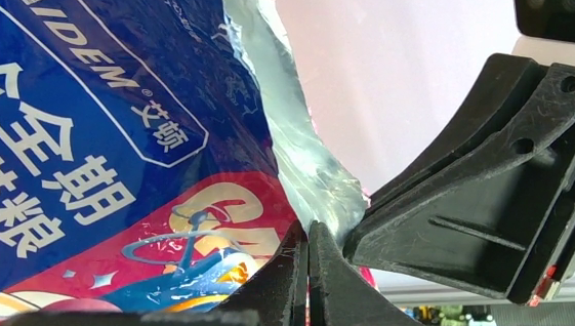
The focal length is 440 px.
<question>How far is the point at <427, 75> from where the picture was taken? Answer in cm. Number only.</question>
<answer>59.2</answer>
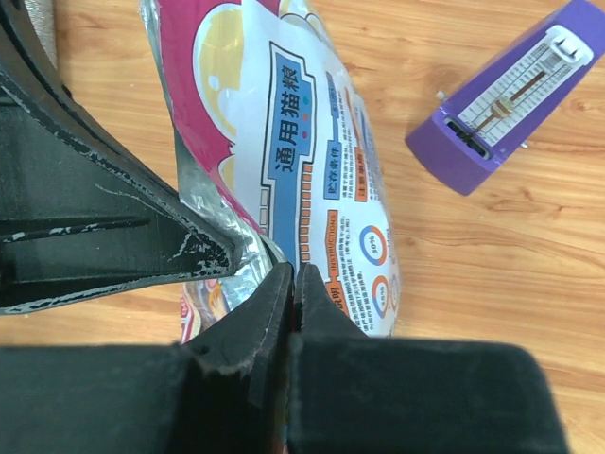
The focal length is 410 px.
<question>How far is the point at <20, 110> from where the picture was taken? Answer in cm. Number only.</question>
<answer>11.4</answer>
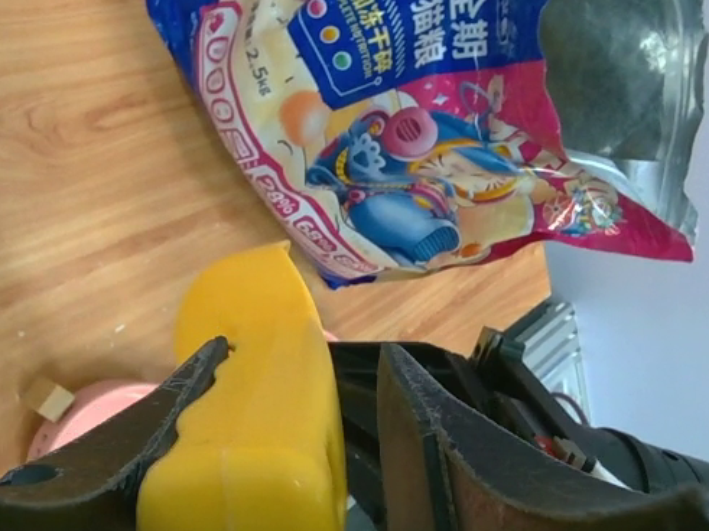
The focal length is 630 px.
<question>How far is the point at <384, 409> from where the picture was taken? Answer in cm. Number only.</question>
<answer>13.0</answer>
